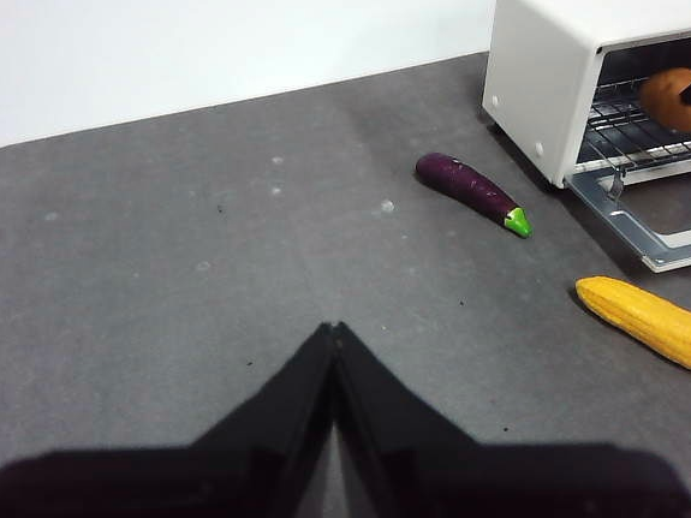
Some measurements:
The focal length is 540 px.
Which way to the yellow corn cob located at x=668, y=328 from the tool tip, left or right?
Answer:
right
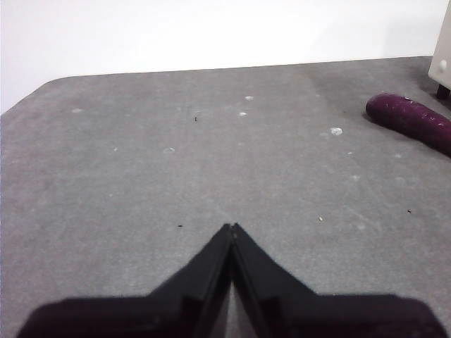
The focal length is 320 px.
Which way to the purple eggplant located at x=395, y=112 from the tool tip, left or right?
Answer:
right
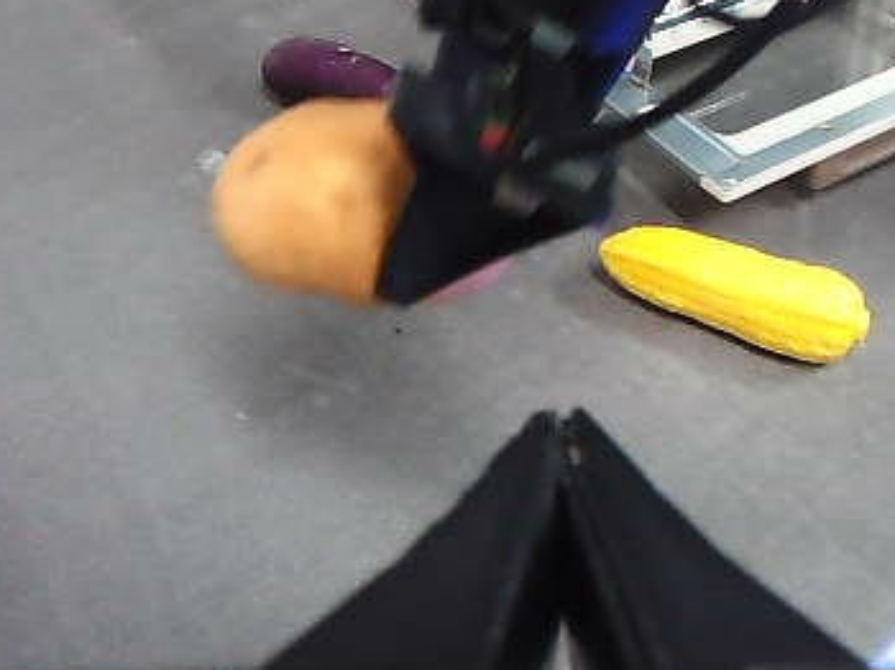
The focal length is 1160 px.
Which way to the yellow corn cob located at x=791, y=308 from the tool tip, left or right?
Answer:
right
